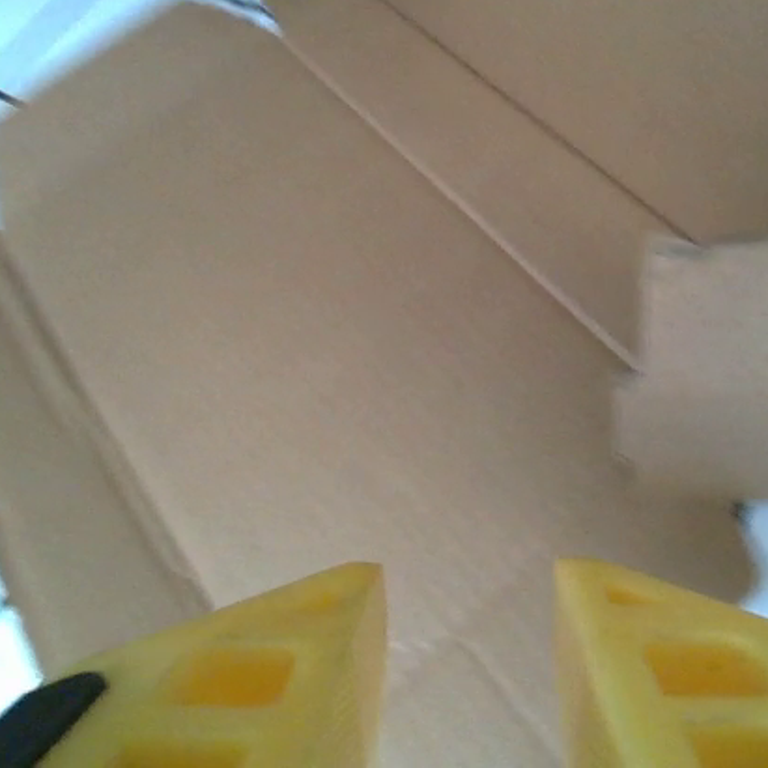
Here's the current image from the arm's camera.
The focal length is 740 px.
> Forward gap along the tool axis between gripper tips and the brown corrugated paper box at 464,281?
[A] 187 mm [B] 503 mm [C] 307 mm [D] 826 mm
[A]
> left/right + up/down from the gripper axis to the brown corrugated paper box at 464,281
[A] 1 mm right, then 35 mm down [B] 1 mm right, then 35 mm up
[A]
